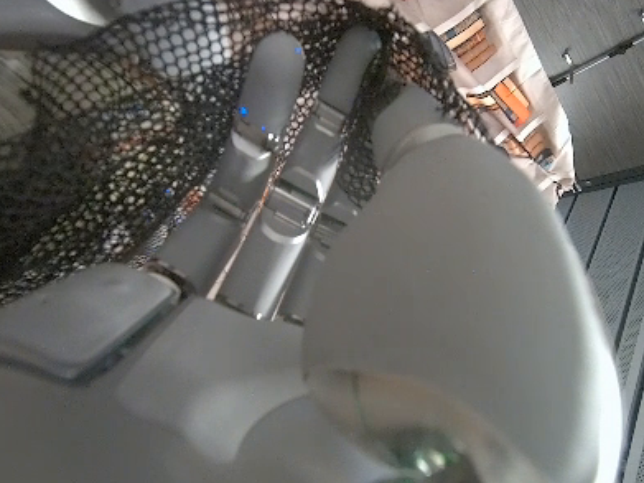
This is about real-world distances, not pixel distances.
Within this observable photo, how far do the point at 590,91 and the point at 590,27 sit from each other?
0.26 metres

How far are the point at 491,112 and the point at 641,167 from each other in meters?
1.40

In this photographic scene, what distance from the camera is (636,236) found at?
1499 millimetres

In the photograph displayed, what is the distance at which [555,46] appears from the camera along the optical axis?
5.137 ft

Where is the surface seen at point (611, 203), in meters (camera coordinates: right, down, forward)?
(1.419, -0.172, 1.715)

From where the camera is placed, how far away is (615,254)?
1509 millimetres

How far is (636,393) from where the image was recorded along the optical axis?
111.4 cm

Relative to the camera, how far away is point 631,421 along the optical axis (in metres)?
1.07

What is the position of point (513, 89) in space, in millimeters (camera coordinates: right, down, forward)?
(453, -332, 839)

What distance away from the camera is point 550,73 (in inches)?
64.76

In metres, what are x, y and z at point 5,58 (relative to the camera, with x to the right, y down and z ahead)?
(-0.110, -0.059, 0.133)

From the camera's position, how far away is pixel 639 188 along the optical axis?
1660 millimetres

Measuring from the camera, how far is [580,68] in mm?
1550

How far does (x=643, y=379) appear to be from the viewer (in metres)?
1.13

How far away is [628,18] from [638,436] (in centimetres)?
139.3
